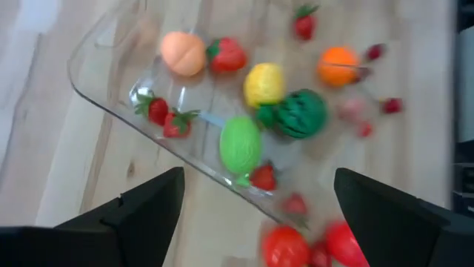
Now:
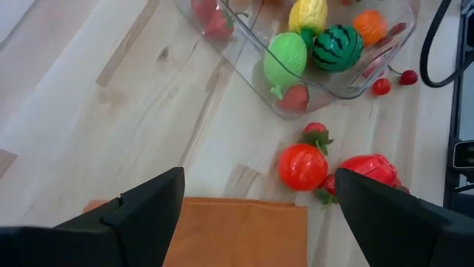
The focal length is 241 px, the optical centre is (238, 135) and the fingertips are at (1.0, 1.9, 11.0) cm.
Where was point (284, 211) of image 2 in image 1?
out of view
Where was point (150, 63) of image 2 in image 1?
[121, 183]
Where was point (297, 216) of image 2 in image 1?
out of view
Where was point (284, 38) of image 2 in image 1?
[232, 126]
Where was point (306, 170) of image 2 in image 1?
[288, 256]
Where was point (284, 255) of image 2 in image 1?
out of view
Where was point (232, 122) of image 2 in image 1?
[210, 220]
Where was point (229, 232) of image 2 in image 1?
out of view
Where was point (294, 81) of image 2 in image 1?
[255, 166]
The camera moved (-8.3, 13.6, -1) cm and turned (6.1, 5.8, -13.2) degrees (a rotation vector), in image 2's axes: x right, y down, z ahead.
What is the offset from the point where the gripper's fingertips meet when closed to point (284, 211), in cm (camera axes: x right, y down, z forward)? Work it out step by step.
Same point in image 1: out of view, so can't triangulate
Depth by eye ≈ 26.3 cm
Right of the camera ≈ 4.9 cm
Down from the camera ≈ 8.4 cm
From the fingertips = (right, down, depth) - fingertips = (4.9, 8.4, 26.3) - (1.0, 1.9, 11.0) = (3.9, 6.5, 15.3) cm
If I closed now, would that point be between the fingertips? no
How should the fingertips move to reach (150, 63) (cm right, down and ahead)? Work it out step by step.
Same point in image 1: (121, 183)
Lens distortion: small
Without the rotation = (121, 183) rotated by (-6.1, -5.8, 13.2) degrees = (74, 180)
Shift in y = 180 - 63 = 117 px
Pixels from centre = 180 - 135 = 45 px
Depth = (focal length * move down - pixels from centre * move ahead) / shift = (241 * 13.6 - 45 * (-1)) / 117 = (3277.6 - (-45)) / 117 = 3322.6 / 117 = 28.4 cm
Right of the camera ≈ -10.5 cm
Down from the camera ≈ -8.6 cm
From the fingertips = (right, down, depth) - fingertips = (-10.5, -8.6, 28.4) - (1.0, 1.9, 11.0) = (-11.5, -10.5, 17.4) cm
If I closed now, would that point be between the fingertips? no
